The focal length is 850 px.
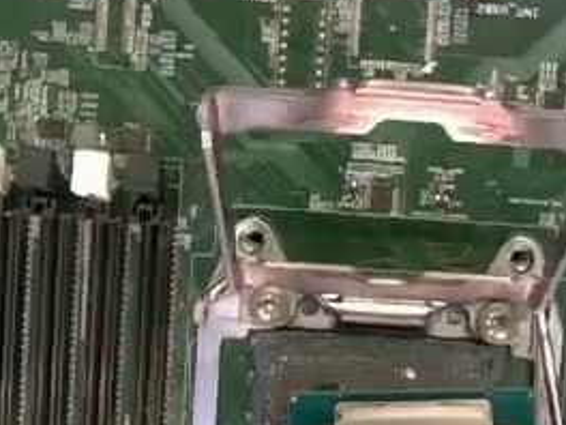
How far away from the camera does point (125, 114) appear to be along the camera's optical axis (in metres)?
0.179

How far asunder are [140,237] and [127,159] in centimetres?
2.1

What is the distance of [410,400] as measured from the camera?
0.521 ft

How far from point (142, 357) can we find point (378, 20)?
0.277ft

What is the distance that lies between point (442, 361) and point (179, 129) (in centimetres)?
7.2

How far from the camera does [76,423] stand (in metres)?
0.183

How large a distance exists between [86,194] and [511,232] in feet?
0.278

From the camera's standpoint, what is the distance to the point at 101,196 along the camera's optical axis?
0.540 ft

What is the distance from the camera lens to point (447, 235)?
0.574 feet

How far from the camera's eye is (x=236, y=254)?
0.177 metres

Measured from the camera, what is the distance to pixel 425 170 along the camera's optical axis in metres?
0.174

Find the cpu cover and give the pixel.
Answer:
[395,108]

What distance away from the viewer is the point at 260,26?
0.175 metres

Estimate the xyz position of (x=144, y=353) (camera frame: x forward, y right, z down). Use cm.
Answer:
(17.9, -2.8, 2.9)

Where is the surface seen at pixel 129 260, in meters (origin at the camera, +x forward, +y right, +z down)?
(0.178, -0.031, 0.010)
